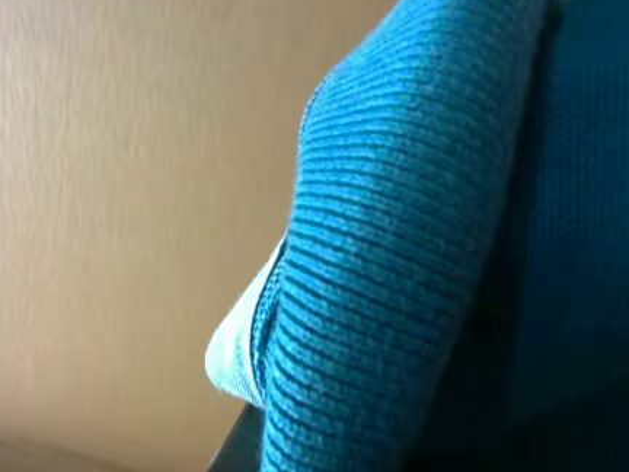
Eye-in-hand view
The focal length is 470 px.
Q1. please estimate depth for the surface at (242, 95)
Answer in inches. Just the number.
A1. 9.7

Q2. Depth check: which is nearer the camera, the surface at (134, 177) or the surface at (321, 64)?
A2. surface at (321, 64)

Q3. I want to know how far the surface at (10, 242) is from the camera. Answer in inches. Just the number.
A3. 12.2

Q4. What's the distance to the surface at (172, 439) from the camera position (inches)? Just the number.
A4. 17.0

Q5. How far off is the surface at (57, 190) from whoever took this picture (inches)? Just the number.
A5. 11.3

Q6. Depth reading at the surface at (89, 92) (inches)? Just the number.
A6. 9.8

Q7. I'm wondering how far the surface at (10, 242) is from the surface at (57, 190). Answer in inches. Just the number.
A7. 2.3

